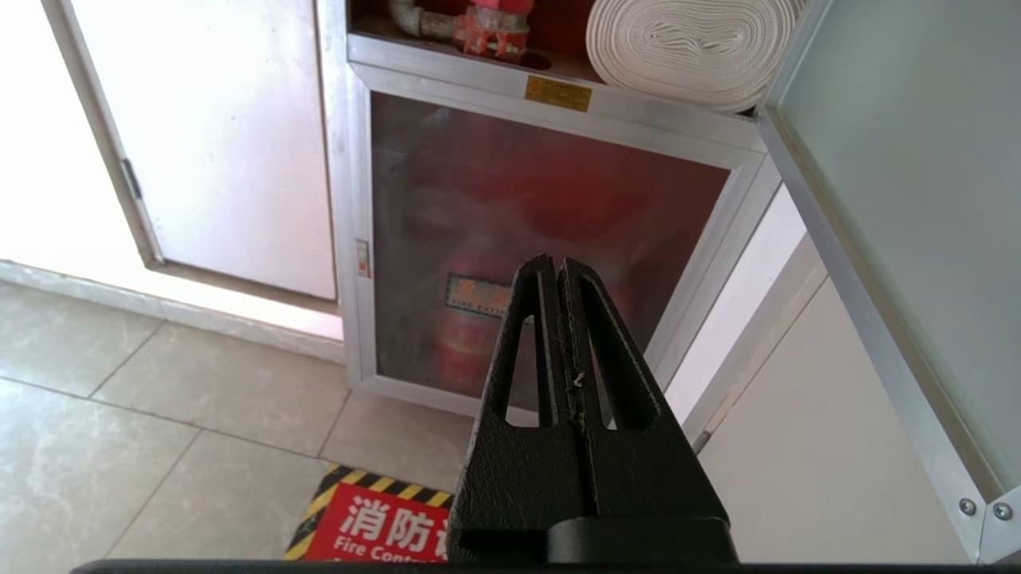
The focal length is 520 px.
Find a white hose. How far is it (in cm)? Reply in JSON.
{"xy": [689, 50], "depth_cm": 70.8}
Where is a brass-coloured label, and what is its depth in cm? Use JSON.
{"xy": [554, 92], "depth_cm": 73.5}
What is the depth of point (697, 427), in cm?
88.4
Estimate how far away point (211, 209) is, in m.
1.27
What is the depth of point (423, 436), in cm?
135.8
